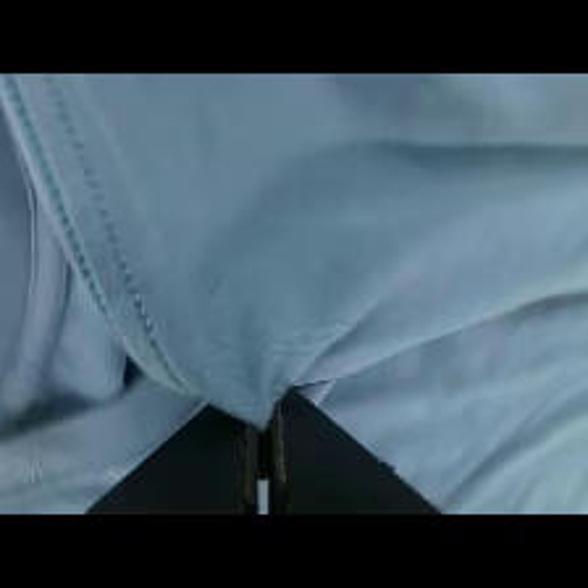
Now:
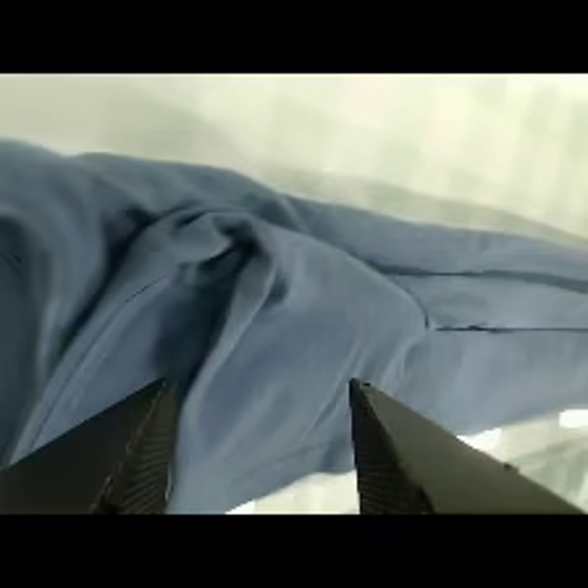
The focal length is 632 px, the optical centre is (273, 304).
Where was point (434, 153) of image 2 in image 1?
out of view
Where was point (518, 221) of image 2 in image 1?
out of view
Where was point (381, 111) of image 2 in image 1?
out of view
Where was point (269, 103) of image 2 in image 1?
out of view
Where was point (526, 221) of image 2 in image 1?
out of view
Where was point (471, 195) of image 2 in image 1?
out of view
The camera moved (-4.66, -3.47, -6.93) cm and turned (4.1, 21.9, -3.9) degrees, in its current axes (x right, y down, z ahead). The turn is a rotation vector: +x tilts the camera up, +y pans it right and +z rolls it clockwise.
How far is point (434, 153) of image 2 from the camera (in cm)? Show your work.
Same point in image 1: out of view, so can't triangulate
Estimated depth ≈ 35.7 cm
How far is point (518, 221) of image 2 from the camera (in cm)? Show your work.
Same point in image 1: out of view, so can't triangulate
Estimated depth ≈ 45.8 cm
